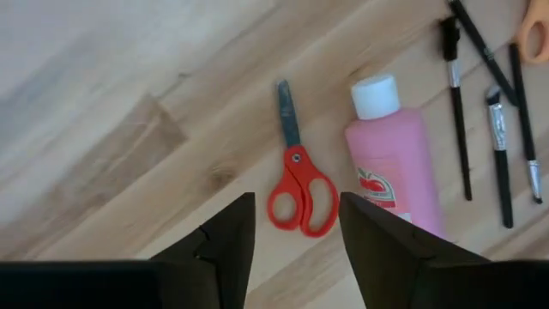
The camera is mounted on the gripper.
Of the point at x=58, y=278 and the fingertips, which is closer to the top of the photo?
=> The fingertips
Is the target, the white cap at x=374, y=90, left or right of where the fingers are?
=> Right
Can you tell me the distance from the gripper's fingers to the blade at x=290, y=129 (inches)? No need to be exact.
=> 4 inches
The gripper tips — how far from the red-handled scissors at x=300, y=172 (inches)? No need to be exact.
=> 4 inches
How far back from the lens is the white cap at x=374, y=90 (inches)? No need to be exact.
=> 7 inches
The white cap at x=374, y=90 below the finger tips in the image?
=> No
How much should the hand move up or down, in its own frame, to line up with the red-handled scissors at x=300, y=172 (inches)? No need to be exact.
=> Down 1 inch
